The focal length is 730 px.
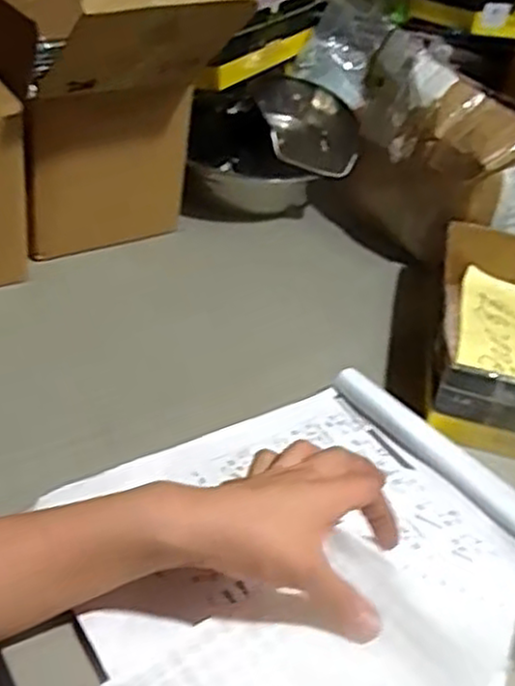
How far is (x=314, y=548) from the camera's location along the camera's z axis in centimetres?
39.6

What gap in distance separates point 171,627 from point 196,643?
20mm

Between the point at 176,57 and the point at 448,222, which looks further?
the point at 448,222

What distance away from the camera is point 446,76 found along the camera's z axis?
741 mm

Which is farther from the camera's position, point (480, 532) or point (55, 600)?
point (480, 532)

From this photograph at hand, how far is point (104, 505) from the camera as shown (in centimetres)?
38.6

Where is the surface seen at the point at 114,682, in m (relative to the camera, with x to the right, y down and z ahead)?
(-0.076, 0.180, 0.380)

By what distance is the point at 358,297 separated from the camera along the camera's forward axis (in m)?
0.721

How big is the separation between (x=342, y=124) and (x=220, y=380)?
40.2 centimetres

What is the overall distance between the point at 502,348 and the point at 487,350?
1.6cm

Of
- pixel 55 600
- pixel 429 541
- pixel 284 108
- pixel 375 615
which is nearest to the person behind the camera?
pixel 55 600

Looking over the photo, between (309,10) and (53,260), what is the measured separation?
1.622ft

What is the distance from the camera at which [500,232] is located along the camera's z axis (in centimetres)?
74.1

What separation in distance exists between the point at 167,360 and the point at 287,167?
28.0cm

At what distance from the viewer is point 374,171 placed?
794 mm

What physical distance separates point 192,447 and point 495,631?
0.757 feet

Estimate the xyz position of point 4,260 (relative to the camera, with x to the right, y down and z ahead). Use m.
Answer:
(-0.230, -0.075, 0.648)

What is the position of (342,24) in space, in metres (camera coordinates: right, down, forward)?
(0.110, -0.415, 0.961)

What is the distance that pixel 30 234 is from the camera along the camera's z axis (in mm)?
674

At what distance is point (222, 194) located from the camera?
2.569ft

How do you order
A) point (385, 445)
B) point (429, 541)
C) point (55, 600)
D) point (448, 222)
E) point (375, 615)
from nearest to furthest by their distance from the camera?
point (55, 600)
point (375, 615)
point (429, 541)
point (385, 445)
point (448, 222)

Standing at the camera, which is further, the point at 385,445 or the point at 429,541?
the point at 385,445

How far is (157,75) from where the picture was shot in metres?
0.632
